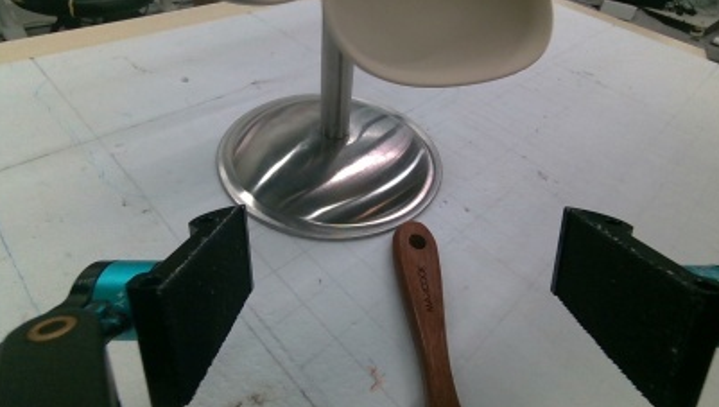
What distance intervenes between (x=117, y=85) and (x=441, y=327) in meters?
0.294

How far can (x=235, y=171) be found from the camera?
0.792ft

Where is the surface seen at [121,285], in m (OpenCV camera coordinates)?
(-0.046, 0.016, 0.074)

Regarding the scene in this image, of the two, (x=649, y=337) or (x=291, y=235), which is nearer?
(x=649, y=337)

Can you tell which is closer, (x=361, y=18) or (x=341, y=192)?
(x=361, y=18)

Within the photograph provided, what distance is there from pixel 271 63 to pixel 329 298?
0.238 meters

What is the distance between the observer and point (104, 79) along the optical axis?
302 mm

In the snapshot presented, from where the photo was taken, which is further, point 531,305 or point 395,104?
point 395,104

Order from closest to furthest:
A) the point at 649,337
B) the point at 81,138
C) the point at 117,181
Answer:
1. the point at 649,337
2. the point at 117,181
3. the point at 81,138

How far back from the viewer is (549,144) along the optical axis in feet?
0.993

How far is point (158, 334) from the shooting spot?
0.066 metres

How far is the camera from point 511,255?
22.1cm

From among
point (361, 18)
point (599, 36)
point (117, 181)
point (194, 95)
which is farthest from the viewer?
point (599, 36)

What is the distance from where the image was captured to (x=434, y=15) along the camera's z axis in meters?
0.209

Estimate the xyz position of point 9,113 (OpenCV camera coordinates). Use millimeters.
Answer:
(-235, -60, 263)

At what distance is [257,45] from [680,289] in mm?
375

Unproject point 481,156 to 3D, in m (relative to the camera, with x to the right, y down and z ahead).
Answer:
(0.089, -0.034, 0.283)

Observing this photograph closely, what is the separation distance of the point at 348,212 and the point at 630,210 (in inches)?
7.54

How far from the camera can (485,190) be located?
25.7cm

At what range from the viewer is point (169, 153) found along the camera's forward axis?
252 mm

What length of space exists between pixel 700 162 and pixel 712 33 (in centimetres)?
252.7

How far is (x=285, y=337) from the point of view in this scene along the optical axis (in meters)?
0.175
